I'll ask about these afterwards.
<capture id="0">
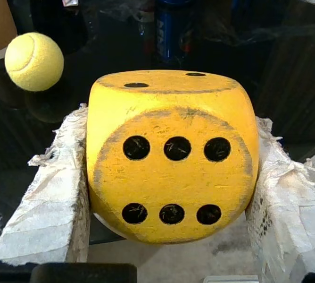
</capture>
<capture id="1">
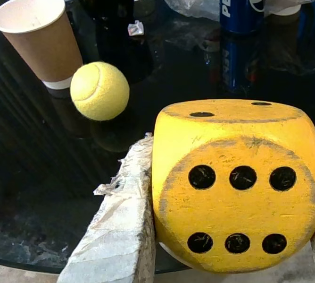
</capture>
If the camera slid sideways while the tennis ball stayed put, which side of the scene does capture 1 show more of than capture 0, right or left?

left

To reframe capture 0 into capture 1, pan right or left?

left

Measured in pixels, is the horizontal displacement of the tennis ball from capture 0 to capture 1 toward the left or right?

right

